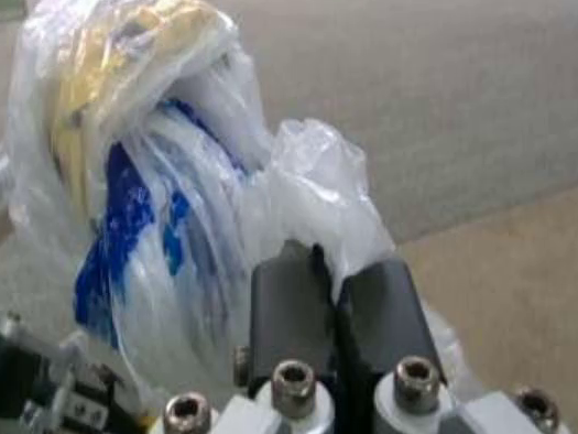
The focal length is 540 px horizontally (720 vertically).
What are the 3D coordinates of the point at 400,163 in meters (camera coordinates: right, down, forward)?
(0.237, -0.085, 1.154)

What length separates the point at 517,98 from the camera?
1.387 meters

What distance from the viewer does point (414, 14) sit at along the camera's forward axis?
2.148 meters

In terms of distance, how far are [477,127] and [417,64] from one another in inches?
17.34

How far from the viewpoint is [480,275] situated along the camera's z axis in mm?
829

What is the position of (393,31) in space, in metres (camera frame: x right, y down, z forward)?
(0.379, -0.506, 1.972)

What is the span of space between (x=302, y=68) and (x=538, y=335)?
1110 mm

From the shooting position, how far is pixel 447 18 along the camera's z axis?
6.726ft

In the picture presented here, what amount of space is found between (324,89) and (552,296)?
0.880 m

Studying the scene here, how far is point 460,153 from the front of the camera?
1.167 metres

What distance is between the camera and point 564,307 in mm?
754

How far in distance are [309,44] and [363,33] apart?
8.99 inches

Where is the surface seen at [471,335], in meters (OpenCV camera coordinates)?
(0.249, 0.122, 0.728)

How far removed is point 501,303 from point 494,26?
136.8 centimetres

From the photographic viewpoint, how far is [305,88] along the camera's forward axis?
152.8 cm

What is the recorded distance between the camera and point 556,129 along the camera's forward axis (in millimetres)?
1224

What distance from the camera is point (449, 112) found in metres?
1.358

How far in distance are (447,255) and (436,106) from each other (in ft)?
1.922
